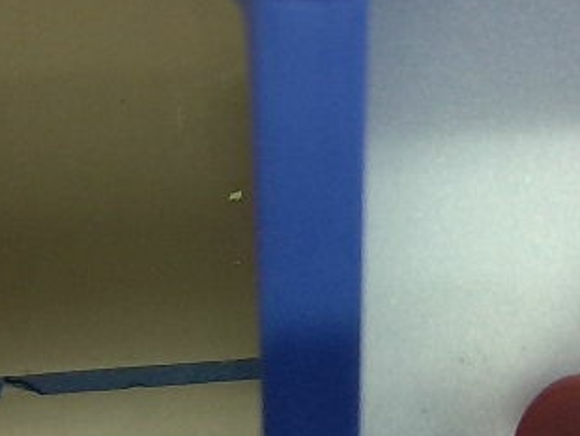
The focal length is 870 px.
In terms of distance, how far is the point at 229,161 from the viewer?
334 mm

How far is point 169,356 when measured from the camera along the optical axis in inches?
14.10

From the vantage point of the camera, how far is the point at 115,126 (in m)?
0.32

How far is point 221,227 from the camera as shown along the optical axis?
13.48 inches

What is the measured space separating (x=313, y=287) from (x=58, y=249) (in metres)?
0.26

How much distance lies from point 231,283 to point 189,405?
58 millimetres

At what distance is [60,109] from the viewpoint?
320 mm

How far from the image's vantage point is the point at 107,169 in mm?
329

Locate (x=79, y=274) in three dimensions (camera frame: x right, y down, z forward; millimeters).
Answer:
(-84, 22, 342)

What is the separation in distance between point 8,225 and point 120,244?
0.04 m

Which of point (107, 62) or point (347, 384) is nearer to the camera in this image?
point (347, 384)

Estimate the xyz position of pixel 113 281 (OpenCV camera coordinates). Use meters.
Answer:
(-0.071, 0.025, 0.345)

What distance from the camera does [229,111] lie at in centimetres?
32.7

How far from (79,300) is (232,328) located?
0.208ft

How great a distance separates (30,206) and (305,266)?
25.6 cm

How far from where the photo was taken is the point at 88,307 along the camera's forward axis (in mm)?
347

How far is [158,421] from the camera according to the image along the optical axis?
36.8 centimetres

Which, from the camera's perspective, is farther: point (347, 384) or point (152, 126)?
point (152, 126)

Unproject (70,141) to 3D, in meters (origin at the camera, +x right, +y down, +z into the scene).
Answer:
(-0.083, -0.029, 0.324)

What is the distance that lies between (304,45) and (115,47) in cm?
24.0
